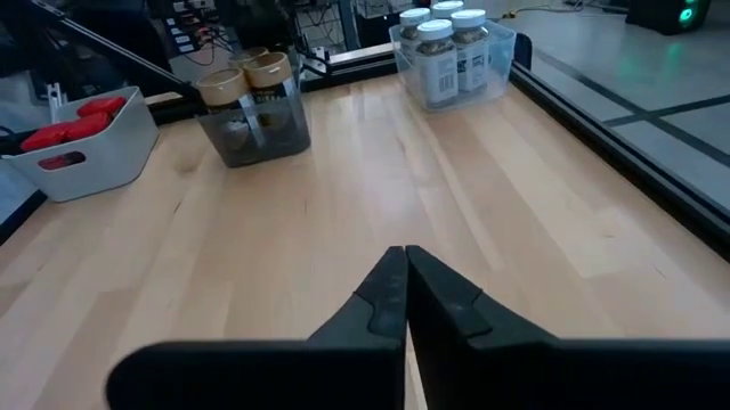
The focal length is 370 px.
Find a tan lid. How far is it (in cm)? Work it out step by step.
Location: (267, 68)
Edges: (246, 77), (288, 63)
Size in the image = √((288 - 246)² + (77 - 63)²) = 44 px
Real size ≈ 5.5 cm
Distance from the camera = focal length × real size / size in the image = 370 × 5.5 / 44 = 46.2 cm
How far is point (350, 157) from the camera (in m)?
0.47
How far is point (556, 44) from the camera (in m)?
3.04
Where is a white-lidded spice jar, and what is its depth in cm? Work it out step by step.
Location: (470, 35)
Edges: (458, 51), (487, 48)
Size in the image = √((487 - 458)² + (51 - 48)²) = 29 px
Real size ≈ 3.9 cm
Distance from the camera = focal length × real size / size in the image = 370 × 3.9 / 29 = 49.8 cm
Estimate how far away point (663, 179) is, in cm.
31.6
